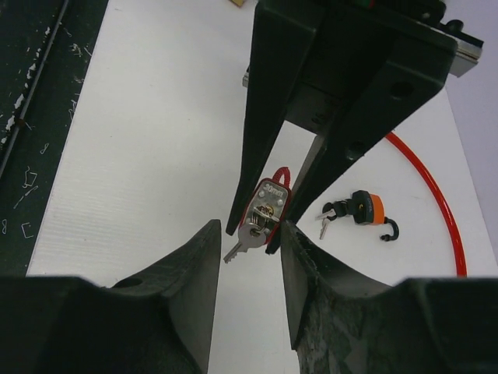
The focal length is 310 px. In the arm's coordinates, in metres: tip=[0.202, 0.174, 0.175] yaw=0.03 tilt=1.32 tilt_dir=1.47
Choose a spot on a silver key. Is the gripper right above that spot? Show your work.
Silver key: at (251, 237)
Going straight down, the gripper lands at: (250, 228)
Error right in the image ≈ 0.003 m
Error up in the image ≈ -0.003 m
Image right, in the arm's axes = (cos(yaw), sin(yaw)) = (cos(0.03), sin(0.03)) = (1.000, 0.030)
Image up, in the arm's axes = (-sin(yaw), cos(yaw)) = (-0.030, 1.000)
Move = error right * image right + error up * image up = 0.003 * (1.000, 0.030) + (-0.003) * (-0.030, 1.000) = (0.003, -0.003) m
Goal = tip + move = (0.202, 0.174) + (0.003, -0.003) = (0.205, 0.171) m
Distance to move = sqrt(0.003^2 + (-0.003)^2) = 0.004 m
Lined up (within 0.02 m)? 0.004 < 0.02, so yes
